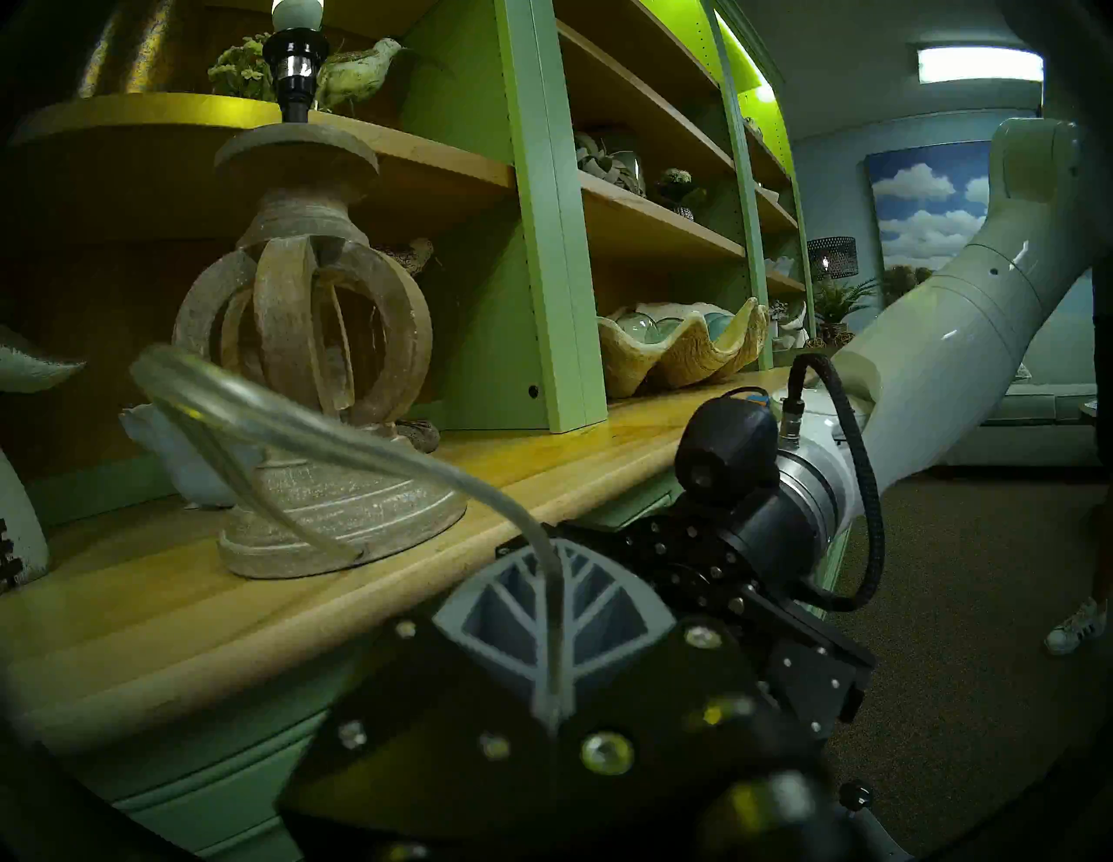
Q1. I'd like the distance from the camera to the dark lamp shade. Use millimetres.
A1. Around 2729 mm

